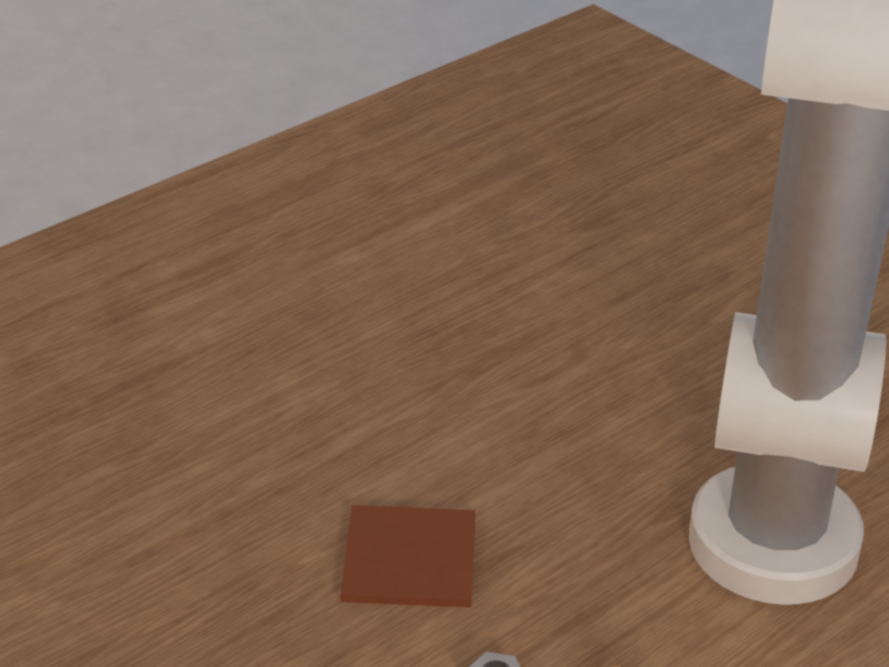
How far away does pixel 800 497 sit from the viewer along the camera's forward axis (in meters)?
1.41

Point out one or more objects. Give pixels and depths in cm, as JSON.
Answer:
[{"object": "tile", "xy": [409, 556], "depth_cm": 146.8}]

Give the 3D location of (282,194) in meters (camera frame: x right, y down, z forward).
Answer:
(-0.172, -0.148, 1.911)

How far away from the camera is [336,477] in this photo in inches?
61.26

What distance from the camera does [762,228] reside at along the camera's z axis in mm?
1871

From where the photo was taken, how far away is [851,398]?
133.6 cm

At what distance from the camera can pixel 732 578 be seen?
1.44m

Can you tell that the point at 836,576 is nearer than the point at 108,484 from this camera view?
Yes

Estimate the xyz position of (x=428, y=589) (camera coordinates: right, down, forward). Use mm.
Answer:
(-13, 205, 1439)

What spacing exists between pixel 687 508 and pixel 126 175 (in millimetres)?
2094

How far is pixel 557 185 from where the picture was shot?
76.01 inches

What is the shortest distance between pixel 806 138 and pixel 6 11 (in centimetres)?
305.5

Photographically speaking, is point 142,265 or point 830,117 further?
point 142,265

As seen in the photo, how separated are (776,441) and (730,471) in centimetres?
15.7

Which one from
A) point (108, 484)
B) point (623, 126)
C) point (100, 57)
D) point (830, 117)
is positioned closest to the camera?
point (830, 117)

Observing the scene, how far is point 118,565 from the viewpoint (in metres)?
1.47

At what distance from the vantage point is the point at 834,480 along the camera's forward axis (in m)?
1.42

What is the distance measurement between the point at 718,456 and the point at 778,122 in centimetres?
59.0
